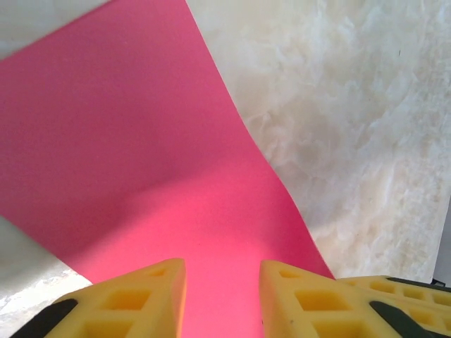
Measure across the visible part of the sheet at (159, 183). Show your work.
Physical size: about 9.9 cm
Endpoints: (44, 246), (249, 135)
Size in the image = sqrt((249 - 44)^2 + (246 - 135)^2) = 233 px
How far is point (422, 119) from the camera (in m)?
0.291
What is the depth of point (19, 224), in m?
0.088
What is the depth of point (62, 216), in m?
0.095
